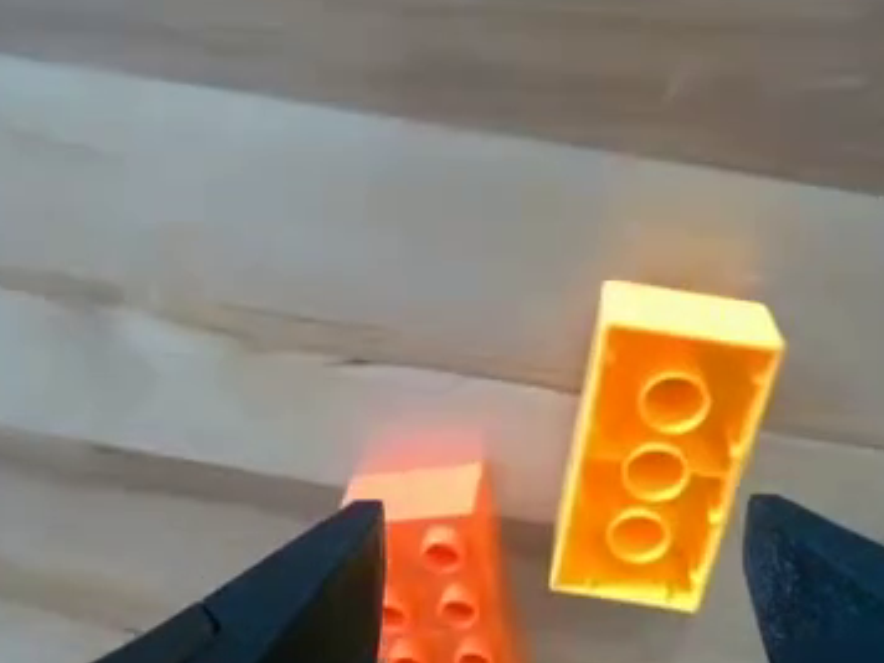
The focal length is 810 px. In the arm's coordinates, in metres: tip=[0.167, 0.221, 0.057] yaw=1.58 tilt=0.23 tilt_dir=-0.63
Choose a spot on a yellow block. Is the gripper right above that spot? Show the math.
Yellow block: pixel (661, 448)
Spot straight below the gripper: (589, 363)
Gap right in the picture ≈ 0.014 m
Gap up in the picture ≈ -0.014 m
Picture right, in the arm's axes = (cos(yaw), sin(yaw)) = (cos(1.58), sin(1.58)) = (-0.009, 1.000)
Picture up, in the arm's axes = (-sin(yaw), cos(yaw)) = (-1.000, -0.009)
Move = gap right * picture right + gap up * picture up = 0.014 * (-0.009, 1.000) + (-0.014) * (-1.000, -0.009) = (0.014, 0.014) m
Target = tip + move = (0.167, 0.221) + (0.014, 0.014) = (0.181, 0.235) m
Distance to move = sqrt(0.014^2 + 0.014^2) = 0.01980 m
Lined up (within 0.02 m)? 0.01980 < 0.02, so yes
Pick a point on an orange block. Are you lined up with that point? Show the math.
Orange block: pixel (428, 594)
Spot straight below the gripper: (589, 363)
Gap right in the picture ≈ -0.033 m
Gap up in the picture ≈ -0.060 m
Picture right, in the arm's axes = (cos(yaw), sin(yaw)) = (cos(1.58), sin(1.58)) = (-0.009, 1.000)
Picture up, in the arm's axes = (-sin(yaw), cos(yaw)) = (-1.000, -0.009)
Move = gap right * picture right + gap up * picture up = -0.033 * (-0.009, 1.000) + (-0.060) * (-1.000, -0.009) = (0.060, -0.032) m
Target = tip + move = (0.167, 0.221) + (0.060, -0.032) = (0.227, 0.189) m
Distance to move = sqrt(0.060^2 + (-0.032)^2) = 0.068 m
Lined up (within 0.02 m)? 0.068 >= 0.02, so no
